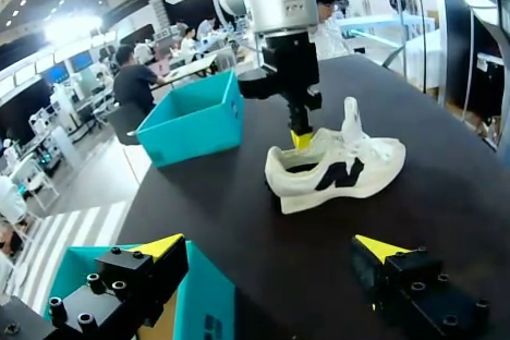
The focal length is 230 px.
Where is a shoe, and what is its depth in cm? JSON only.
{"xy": [345, 162], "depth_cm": 38.8}
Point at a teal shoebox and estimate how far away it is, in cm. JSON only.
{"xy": [196, 121], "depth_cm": 60.7}
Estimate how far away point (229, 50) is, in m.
2.619
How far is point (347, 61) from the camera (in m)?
1.060
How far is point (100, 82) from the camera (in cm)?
453.1
